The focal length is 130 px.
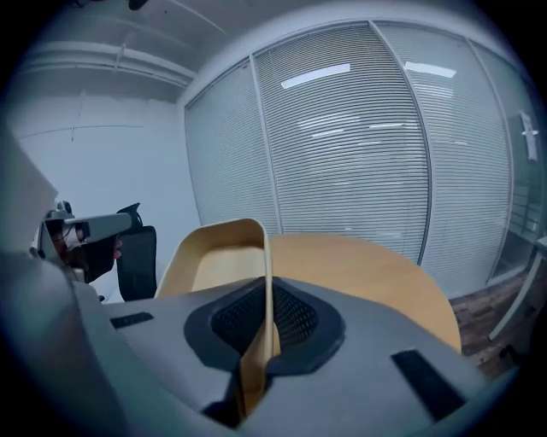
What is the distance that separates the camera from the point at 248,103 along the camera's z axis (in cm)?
86.9

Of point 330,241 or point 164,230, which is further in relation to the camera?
point 164,230

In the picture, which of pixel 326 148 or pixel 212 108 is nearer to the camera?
pixel 326 148

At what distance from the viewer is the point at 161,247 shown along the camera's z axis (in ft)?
3.85

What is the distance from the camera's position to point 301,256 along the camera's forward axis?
573 mm

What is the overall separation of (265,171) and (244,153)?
262 millimetres

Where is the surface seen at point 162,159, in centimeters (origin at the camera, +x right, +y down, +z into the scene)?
(-130.2, -66.7, 116.5)

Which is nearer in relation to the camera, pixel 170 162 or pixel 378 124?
pixel 378 124

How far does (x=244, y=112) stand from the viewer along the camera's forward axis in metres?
0.90

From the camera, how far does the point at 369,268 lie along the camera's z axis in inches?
15.18

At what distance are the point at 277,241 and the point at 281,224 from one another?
0.816ft

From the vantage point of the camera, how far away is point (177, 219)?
1317 millimetres

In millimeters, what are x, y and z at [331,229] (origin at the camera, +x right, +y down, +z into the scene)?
(402, 94, 861)

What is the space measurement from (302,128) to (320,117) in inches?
5.50

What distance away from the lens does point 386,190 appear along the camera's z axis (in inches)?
25.18

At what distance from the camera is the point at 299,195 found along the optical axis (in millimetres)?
900

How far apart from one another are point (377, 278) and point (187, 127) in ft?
7.05

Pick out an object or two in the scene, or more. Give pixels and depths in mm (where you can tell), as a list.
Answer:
- blinds (359, 171): 688 mm
- container (219, 257)
